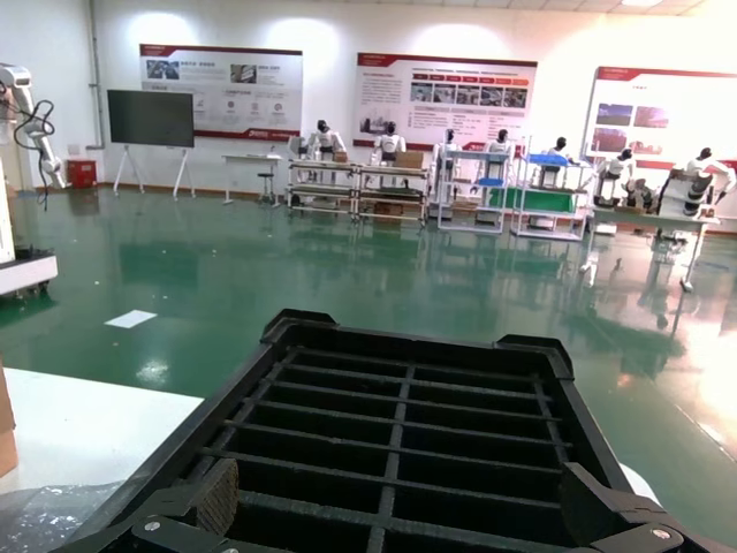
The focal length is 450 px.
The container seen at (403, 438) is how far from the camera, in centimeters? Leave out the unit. 40.2
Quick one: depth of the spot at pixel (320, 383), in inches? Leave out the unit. 19.0
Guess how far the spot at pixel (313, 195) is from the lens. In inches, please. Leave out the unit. 240.0
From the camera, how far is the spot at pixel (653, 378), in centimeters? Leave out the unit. 240.9
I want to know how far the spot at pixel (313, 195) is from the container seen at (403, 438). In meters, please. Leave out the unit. 5.891
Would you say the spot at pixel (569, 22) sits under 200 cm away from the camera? no
